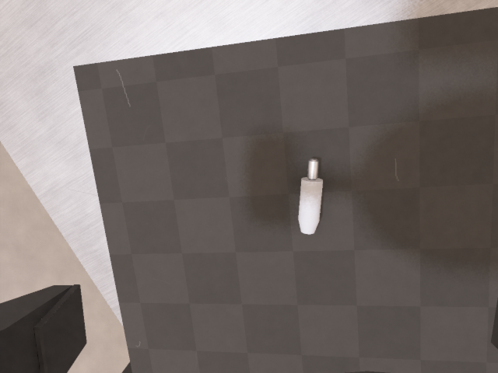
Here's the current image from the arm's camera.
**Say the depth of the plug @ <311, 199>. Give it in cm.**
~20.2 centimetres

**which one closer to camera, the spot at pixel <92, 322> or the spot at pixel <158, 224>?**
the spot at pixel <158, 224>

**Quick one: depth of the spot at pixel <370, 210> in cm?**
~20.9 centimetres

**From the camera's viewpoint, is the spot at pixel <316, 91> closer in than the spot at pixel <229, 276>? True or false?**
true

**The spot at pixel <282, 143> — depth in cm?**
~21.0 centimetres

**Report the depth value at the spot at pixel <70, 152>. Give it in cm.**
~23.8 centimetres

